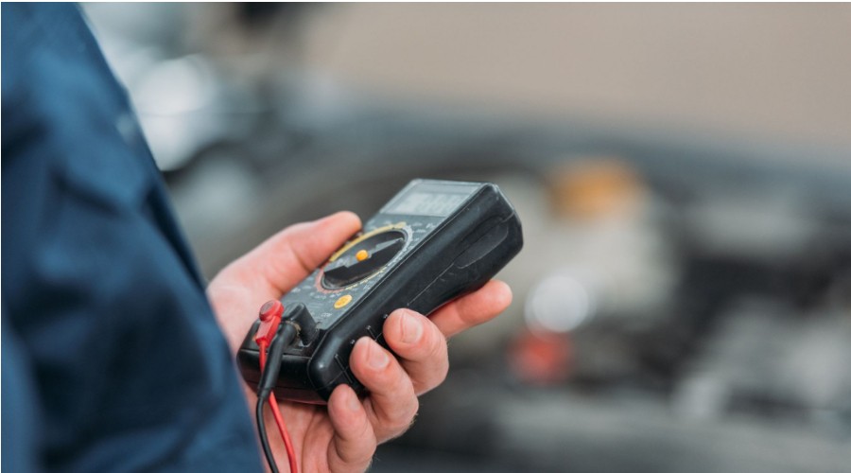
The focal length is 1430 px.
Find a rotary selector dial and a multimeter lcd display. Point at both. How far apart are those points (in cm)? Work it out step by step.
Rotary selector dial: at (362, 258), depth ~ 59.1 cm
Multimeter lcd display: at (429, 200), depth ~ 61.8 cm
Difference across the image ~ 3.7 cm
Depth difference = 61.8 - 59.1 = 2.7 cm
Distance = sqrt(difference across the image**2 + depth difference**2) = sqrt(3.7**2 + 2.7**2) = 4.6 cm
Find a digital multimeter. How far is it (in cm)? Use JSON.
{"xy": [390, 279], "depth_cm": 56.5}
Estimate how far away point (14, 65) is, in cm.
43.0
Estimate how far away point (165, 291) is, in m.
0.43
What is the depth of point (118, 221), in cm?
43.0
